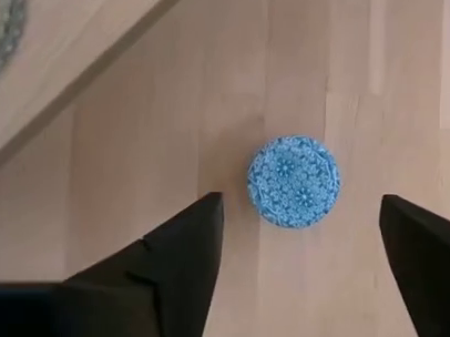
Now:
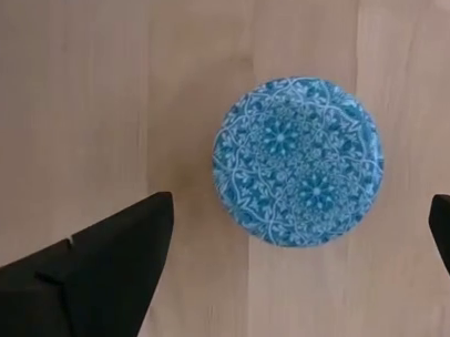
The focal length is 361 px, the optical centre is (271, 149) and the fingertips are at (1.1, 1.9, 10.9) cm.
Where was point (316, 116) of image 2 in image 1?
[304, 157]
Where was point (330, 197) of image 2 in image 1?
[311, 200]
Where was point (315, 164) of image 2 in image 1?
[303, 182]
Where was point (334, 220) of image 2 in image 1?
[313, 212]
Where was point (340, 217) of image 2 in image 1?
[317, 211]
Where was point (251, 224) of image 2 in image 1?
[268, 215]
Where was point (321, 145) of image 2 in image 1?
[307, 172]
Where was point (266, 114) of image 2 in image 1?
[278, 155]
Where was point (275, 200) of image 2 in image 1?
[282, 201]
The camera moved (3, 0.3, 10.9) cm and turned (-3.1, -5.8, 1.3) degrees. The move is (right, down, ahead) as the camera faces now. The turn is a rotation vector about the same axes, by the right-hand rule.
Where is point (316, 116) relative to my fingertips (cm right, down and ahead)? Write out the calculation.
Same point in image 1: (304, 157)
Lens distortion: small
Corrected for the turn = (304, 157) rotated by (3.1, 5.8, -1.3) degrees = (341, 136)
Parallax in x = 341 − 316 = 25 px
Pixels from centre = 341 − 271 = 70 px
Depth = (focal length × move right − pixels from centre × move ahead) / parallax = (361 × 3 − 70 × 10.9) / 25 = (1083 − 763) / 25 = 320 / 25 = 12.8 cm
Right of the camera = (x − centre x) × depth / focal length = (316 − 271) × 12.8 / 361 = 1.6 cm
Down from the camera = (y − centre y) × depth / focal length = (116 − 149) × 12.8 / 361 = -1.2 cm
From the fingertips = (right, down, depth) − fingertips = (1.6, -1.2, 12.8) − (1.1, 1.9, 10.9) = (0.5, -3.1, 1.9) cm
Would the fingertips close on that exact spot? no
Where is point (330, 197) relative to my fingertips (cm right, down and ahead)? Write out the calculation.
Same point in image 1: (311, 200)
Lens distortion: small
Corrected for the turn = (311, 200) rotated by (3.1, 5.8, -1.3) degrees = (349, 180)
Parallax in x = 349 − 330 = 19 px
Pixels from centre = 349 − 271 = 78 px
Depth = (focal length × move right − pixels from centre × move ahead) / parallax = (361 × 3 − 78 × 10.9) / 19 = (1083 − 850.2) / 19 = 232.8 / 19 = 12.3 cm
Right of the camera = (x − centre x) × depth / focal length = (330 − 271) × 12.3 / 361 = 2.0 cm
Down from the camera = (y − centre y) × depth / focal length = (197 − 149) × 12.3 / 361 = 1.6 cm
From the fingertips = (right, down, depth) − fingertips = (2.0, 1.6, 12.3) − (1.1, 1.9, 10.9) = (0.9, -0.3, 1.4) cm
Would the fingertips close on that exact spot? maybe
